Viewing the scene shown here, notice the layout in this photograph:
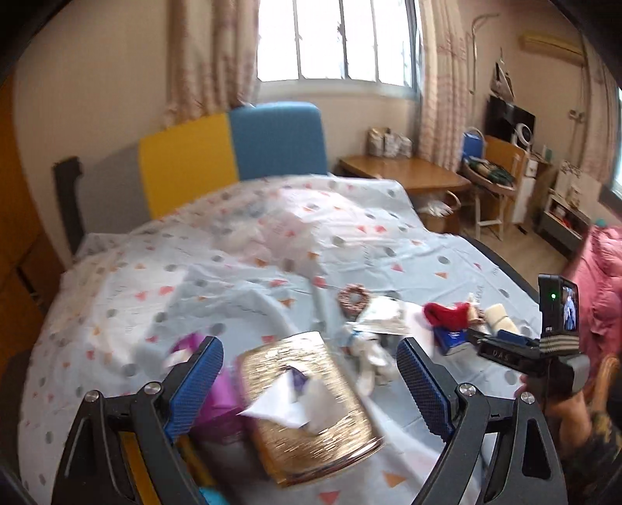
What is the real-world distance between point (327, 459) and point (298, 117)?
102.5 cm

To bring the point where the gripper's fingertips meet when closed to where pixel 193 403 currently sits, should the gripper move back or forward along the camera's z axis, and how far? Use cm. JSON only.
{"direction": "back", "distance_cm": 5.4}

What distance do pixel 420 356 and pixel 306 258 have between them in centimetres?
43.0

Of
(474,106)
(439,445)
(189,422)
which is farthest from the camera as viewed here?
(474,106)

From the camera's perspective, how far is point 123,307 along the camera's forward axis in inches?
16.54

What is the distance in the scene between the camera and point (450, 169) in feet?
4.074

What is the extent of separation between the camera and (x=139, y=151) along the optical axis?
665 mm

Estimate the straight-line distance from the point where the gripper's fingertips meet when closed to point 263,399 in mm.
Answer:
121

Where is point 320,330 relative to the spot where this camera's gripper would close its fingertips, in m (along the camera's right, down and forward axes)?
(0.020, 0.066, 0.270)

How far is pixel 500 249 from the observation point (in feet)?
4.538

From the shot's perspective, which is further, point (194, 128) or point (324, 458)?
point (194, 128)

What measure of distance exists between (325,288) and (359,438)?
0.289 meters

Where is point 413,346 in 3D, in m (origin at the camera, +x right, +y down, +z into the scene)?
(0.048, 0.035, 0.099)

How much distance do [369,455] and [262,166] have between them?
0.913 metres

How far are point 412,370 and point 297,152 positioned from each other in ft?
3.055

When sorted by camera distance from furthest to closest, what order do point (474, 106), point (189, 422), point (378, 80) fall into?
point (474, 106) > point (378, 80) > point (189, 422)

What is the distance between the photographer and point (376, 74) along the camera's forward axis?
1.027 meters

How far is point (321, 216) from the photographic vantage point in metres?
0.588

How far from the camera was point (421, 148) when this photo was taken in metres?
1.213

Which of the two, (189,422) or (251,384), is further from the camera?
(251,384)

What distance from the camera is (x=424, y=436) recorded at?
246 millimetres

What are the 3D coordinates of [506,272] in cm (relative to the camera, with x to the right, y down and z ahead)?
(53.6, 0.3, 48.4)

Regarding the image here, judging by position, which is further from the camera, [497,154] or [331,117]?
[497,154]

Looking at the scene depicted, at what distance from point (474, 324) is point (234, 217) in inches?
28.10

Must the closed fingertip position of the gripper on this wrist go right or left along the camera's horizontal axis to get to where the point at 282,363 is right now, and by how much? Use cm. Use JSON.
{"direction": "left", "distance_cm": 2.9}

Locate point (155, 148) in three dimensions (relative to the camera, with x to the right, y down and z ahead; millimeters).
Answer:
(-586, -469, 683)

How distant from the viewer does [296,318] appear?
1.389ft
